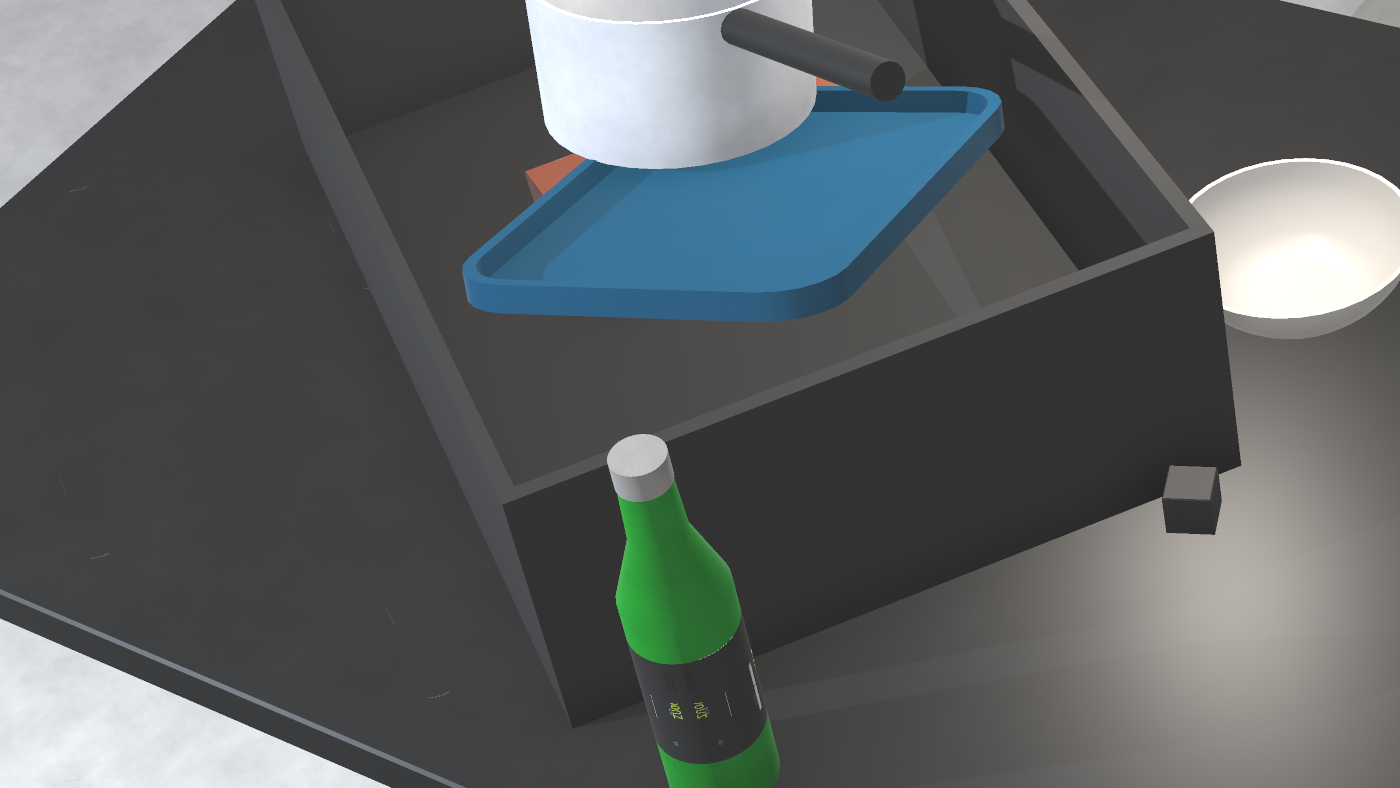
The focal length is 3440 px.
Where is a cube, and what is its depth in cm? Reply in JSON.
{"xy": [1192, 500], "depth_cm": 186.2}
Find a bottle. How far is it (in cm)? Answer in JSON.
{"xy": [687, 633], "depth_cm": 170.5}
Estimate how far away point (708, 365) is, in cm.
205.7
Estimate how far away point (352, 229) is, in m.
2.121
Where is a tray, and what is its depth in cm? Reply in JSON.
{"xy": [741, 217], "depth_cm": 193.3}
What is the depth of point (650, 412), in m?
2.036
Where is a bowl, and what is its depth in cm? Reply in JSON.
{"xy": [1302, 245], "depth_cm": 203.2}
